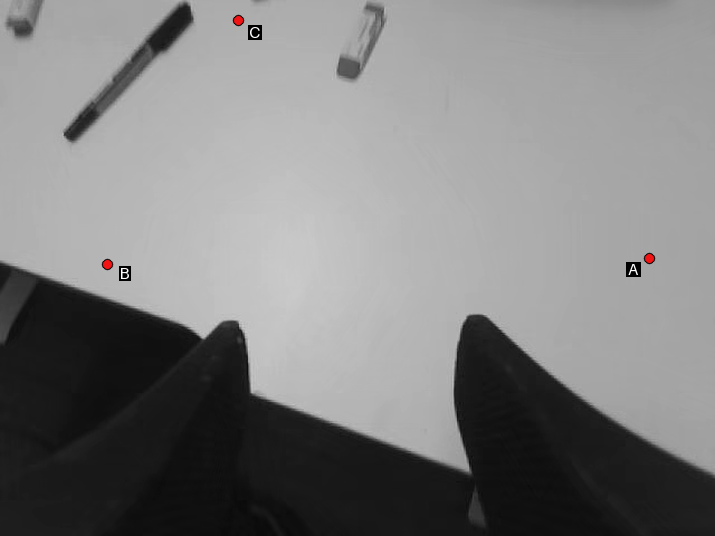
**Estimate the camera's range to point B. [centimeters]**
About 36.0 cm.

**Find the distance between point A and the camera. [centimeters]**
About 35.1 cm.

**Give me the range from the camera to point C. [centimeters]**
About 43.5 cm.

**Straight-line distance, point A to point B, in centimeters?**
About 34.9 cm.

